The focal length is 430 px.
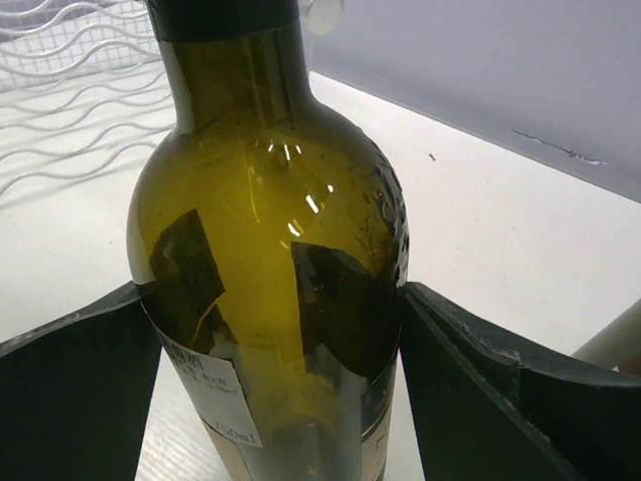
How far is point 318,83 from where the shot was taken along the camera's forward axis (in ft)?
1.788

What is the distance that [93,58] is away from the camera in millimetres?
503

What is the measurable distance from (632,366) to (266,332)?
125mm

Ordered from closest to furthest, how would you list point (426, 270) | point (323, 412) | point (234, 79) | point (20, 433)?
point (20, 433) < point (234, 79) < point (323, 412) < point (426, 270)

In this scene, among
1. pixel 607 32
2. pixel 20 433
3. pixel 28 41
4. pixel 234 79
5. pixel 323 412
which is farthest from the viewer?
pixel 28 41

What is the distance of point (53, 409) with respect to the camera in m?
0.073

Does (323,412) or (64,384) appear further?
(323,412)

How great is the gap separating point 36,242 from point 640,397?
378 millimetres

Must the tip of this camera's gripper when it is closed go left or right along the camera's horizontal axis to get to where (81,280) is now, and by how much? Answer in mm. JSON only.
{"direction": "left", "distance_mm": 165}

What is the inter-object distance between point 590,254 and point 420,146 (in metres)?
0.192

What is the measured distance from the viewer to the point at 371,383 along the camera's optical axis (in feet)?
0.395

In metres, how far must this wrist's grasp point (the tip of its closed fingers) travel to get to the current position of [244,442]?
0.049

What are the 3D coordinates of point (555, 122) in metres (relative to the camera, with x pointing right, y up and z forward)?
(0.262, 0.132, 0.500)

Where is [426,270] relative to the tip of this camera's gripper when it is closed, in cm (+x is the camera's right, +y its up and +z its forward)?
(10.0, -0.7, 21.4)

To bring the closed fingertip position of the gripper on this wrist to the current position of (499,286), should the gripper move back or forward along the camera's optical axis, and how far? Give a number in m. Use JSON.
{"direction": "forward", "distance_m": 0.215}

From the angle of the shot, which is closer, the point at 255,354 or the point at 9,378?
the point at 9,378

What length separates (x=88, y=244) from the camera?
13.05 inches

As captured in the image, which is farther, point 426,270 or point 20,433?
point 426,270

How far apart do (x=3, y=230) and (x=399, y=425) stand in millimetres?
333

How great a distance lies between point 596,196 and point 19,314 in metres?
0.532

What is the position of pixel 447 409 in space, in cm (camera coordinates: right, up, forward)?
(3.1, -4.2, 10.9)

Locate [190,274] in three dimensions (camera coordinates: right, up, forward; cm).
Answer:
(-2.8, -0.7, 9.3)

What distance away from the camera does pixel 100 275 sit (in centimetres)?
31.4

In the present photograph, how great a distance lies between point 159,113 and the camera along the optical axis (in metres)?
0.455

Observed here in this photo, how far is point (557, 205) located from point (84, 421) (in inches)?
18.26

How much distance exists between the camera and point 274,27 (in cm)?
7.9

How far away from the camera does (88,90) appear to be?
18.25 inches
